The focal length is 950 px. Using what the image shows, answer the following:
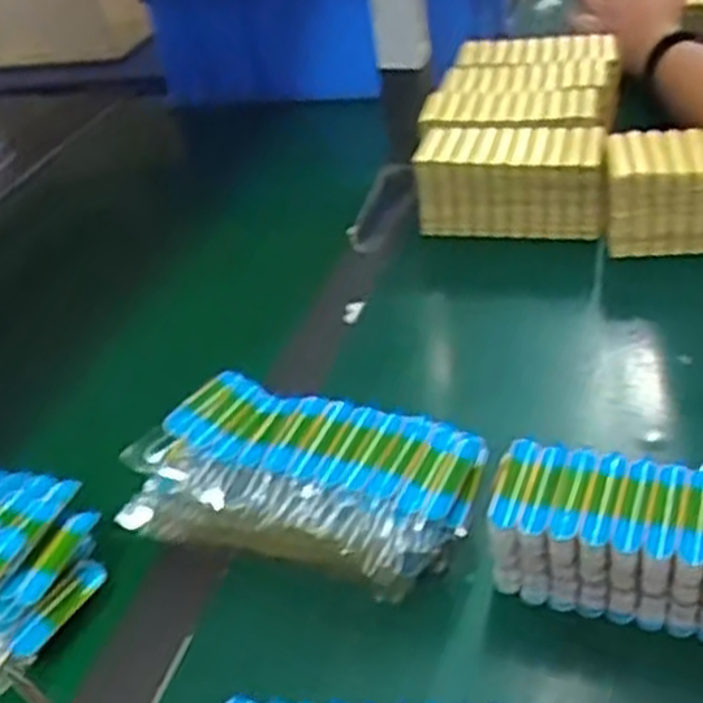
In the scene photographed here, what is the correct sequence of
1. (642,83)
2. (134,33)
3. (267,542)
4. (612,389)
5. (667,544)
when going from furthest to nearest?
(134,33)
(642,83)
(612,389)
(267,542)
(667,544)

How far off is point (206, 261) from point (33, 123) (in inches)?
13.54

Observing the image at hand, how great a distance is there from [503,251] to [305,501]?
0.413 m

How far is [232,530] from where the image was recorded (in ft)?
1.658

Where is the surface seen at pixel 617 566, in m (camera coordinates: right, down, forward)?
(0.131, 0.106, 0.453)

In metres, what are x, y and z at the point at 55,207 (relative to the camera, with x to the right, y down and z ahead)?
(-0.469, -0.226, 1.584)

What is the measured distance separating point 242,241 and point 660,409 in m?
1.069

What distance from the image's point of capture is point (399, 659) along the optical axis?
52.8 centimetres

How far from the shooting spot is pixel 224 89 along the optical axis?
4.083 ft

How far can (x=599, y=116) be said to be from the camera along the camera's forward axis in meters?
0.854

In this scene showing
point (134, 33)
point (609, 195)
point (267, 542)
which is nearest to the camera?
point (267, 542)

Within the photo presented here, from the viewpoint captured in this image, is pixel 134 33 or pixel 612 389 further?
pixel 134 33

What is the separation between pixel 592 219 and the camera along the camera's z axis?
0.803 m

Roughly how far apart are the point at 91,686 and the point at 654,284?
19.85 inches

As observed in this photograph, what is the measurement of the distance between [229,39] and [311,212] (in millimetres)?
346

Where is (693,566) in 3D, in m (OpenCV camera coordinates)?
(0.162, 0.102, 0.433)

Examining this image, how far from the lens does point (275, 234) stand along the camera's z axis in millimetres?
1561

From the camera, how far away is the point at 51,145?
4.831ft

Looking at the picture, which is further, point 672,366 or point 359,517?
point 672,366

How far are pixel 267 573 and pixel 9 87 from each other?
1.090 metres

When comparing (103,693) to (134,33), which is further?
(134,33)

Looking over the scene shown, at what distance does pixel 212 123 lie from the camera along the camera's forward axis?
1319 mm

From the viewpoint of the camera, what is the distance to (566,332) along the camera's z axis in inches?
28.45
